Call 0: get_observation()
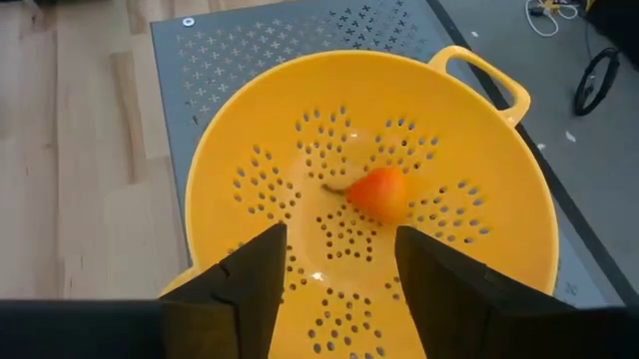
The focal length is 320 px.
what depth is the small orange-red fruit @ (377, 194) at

It's about 7 inches away.

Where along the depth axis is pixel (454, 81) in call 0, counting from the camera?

Looks like 6 inches.

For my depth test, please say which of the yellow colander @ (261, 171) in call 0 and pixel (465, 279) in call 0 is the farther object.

My answer is the yellow colander @ (261, 171) in call 0.

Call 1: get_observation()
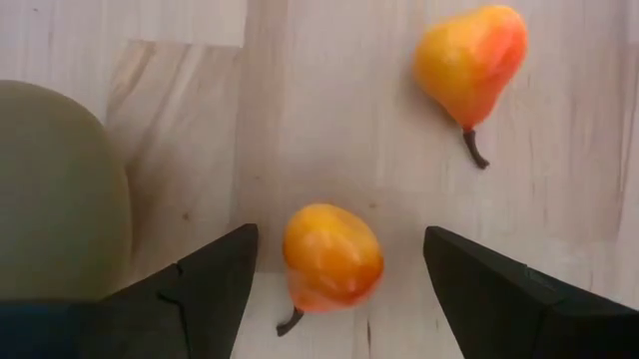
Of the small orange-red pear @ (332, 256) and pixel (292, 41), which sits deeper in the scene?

I'd go with pixel (292, 41).

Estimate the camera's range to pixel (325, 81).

I'd say 5 inches.

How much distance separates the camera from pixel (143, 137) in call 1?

Somewhere near 4 inches.

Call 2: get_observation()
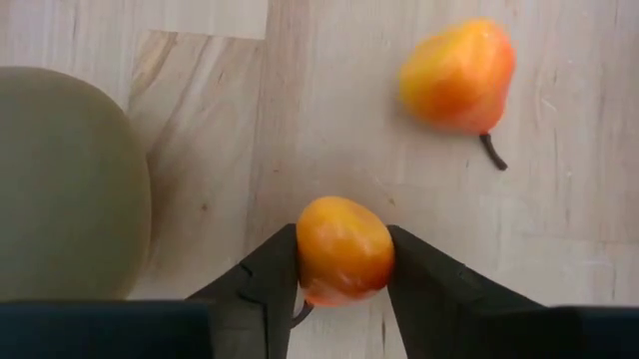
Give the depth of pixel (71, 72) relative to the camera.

It's roughly 5 inches from the lens.

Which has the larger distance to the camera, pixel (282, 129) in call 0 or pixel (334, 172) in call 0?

Pixel (334, 172) in call 0 lies farther out.

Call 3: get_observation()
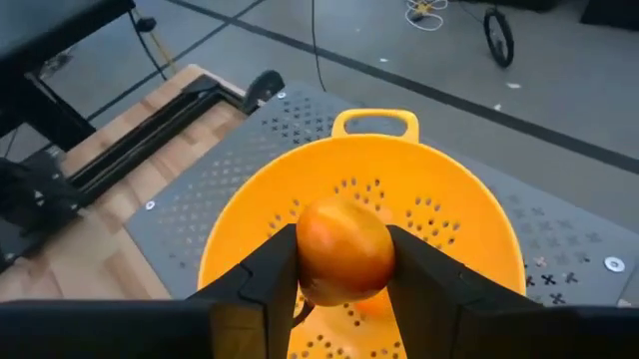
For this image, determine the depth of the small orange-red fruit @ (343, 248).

Depth: 3 inches.

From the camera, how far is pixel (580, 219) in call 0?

It's about 54 inches away.

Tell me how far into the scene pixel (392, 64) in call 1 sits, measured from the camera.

Depth: 5 inches.

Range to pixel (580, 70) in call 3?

63 inches.

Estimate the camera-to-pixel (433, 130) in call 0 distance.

It's roughly 7 inches from the lens.

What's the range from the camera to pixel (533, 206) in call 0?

Maybe 6 inches.

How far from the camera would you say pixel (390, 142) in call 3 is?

Its depth is about 8 inches.

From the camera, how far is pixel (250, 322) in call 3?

Looks like 2 inches.

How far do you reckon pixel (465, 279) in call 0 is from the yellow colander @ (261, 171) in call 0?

They're about 5 inches apart.

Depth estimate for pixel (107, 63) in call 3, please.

Pixel (107, 63) in call 3 sits about 115 inches away.

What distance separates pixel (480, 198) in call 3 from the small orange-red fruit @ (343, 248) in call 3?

That's roughly 4 inches.

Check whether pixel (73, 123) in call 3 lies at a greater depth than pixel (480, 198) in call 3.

yes

